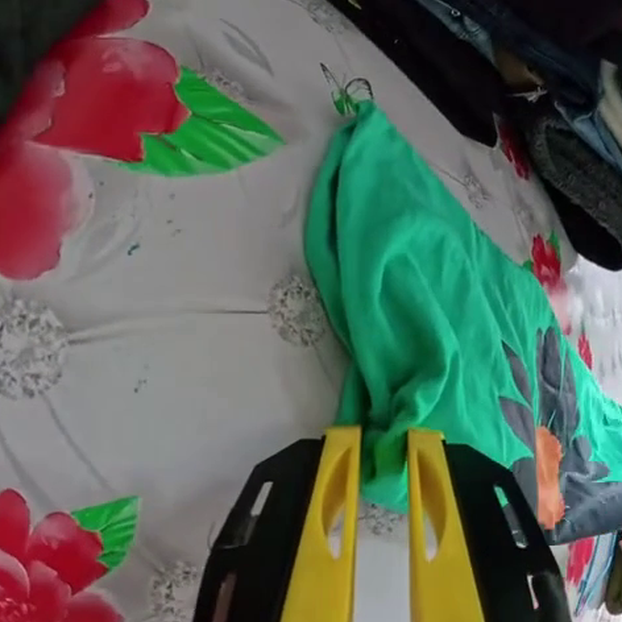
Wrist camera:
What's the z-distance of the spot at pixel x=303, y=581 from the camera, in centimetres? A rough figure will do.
6 centimetres
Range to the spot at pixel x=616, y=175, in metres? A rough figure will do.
0.42 metres
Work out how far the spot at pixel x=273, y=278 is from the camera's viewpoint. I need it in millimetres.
197 millimetres
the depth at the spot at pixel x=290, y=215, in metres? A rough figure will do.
0.21 metres
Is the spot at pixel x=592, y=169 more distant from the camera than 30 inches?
no
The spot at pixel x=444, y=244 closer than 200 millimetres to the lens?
no
